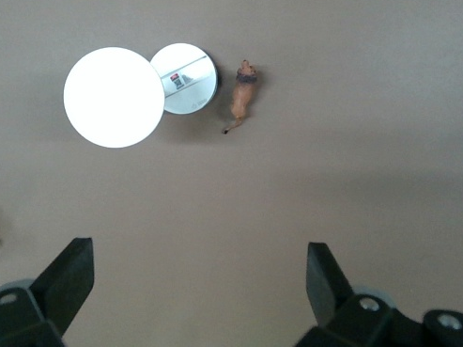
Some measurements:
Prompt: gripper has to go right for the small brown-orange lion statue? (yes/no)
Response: Yes.

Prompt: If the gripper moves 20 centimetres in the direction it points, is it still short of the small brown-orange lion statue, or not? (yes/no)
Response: Yes.

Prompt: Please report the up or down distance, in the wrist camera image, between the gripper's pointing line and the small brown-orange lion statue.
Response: Up 10.6 centimetres.

